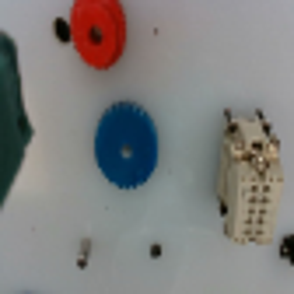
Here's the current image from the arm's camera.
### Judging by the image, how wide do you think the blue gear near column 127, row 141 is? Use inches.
roughly 2.3in

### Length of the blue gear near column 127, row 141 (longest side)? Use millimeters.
Roughly 85mm.

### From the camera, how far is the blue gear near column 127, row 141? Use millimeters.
About 254mm.

